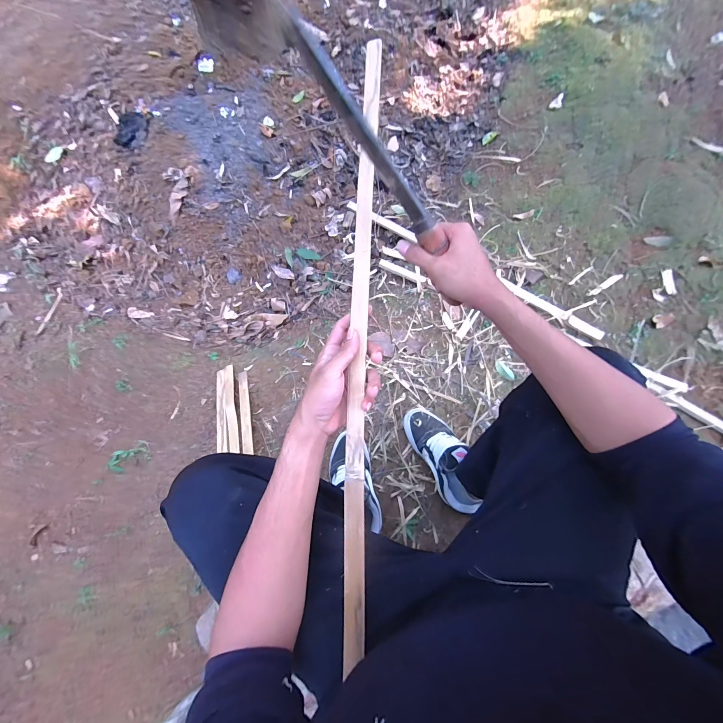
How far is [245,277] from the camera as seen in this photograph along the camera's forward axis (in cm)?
108.9

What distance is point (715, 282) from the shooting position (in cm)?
90.1

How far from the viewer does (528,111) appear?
1.19m

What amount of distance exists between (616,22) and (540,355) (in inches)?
79.80

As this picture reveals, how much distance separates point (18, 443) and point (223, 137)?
1.21 m

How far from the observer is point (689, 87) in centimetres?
124.5

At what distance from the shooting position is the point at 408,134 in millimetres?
1212

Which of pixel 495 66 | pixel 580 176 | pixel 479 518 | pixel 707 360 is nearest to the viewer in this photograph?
pixel 479 518

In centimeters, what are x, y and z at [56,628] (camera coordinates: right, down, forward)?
(-78.1, 68.4, 78.6)

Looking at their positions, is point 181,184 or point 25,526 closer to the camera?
point 25,526

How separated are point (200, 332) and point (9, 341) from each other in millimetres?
595

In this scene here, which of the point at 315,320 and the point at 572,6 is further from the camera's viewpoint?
the point at 572,6

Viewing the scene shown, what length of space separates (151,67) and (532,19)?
179.1 centimetres

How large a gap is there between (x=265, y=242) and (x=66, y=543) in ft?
3.41

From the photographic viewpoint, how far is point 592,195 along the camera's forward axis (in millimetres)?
996

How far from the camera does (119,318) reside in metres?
1.08

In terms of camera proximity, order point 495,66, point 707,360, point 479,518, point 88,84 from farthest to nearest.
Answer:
point 88,84, point 495,66, point 707,360, point 479,518

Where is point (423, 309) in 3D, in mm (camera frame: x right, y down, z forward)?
(188, -159, 933)

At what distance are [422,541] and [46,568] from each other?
988 millimetres

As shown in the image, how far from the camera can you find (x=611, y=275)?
93.6 cm

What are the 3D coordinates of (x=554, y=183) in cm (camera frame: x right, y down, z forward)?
(64.6, -59.5, 102.8)

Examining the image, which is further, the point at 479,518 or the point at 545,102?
the point at 545,102

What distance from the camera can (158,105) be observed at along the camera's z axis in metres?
1.22
